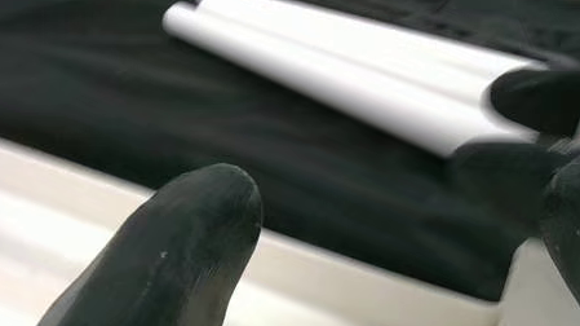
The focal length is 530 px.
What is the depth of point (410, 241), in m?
0.27
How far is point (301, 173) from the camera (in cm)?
31.1
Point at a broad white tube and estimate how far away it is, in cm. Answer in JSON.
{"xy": [435, 122], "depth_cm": 32.7}
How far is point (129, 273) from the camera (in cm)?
6.2
